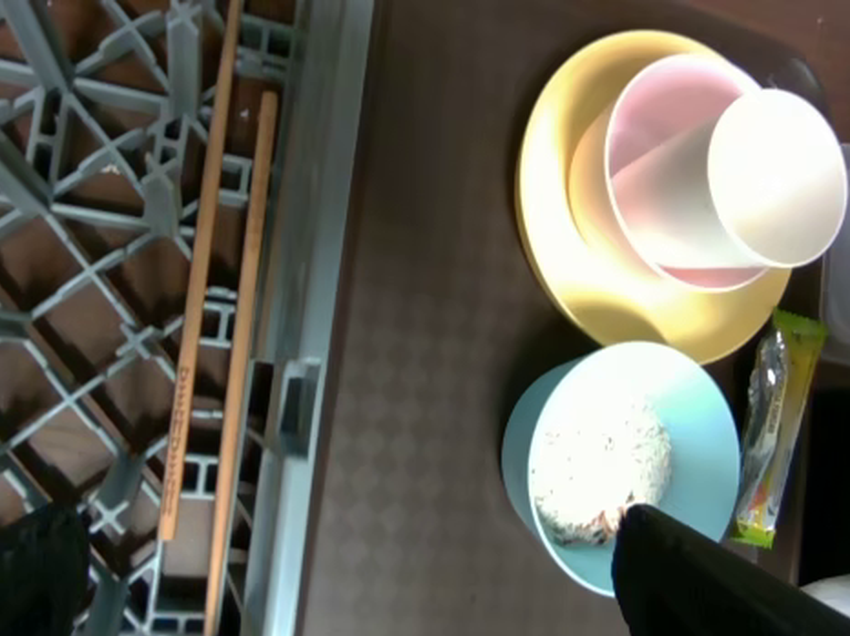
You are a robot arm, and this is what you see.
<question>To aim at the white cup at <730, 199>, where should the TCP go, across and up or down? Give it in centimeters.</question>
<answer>right by 16.2 centimetres / up by 1.3 centimetres</answer>
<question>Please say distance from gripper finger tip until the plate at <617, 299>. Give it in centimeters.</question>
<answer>27.8 centimetres</answer>
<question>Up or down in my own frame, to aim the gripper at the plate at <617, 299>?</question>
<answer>down</answer>
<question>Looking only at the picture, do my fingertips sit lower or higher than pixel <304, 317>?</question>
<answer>lower</answer>
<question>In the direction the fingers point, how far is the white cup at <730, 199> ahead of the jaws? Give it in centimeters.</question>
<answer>17.5 centimetres</answer>
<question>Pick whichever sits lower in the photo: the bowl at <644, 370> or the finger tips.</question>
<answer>the finger tips</answer>
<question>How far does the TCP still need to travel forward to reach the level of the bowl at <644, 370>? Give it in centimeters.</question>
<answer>18.7 centimetres</answer>
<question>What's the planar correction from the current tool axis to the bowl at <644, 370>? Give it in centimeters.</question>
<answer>right by 15.1 centimetres / down by 7.7 centimetres</answer>
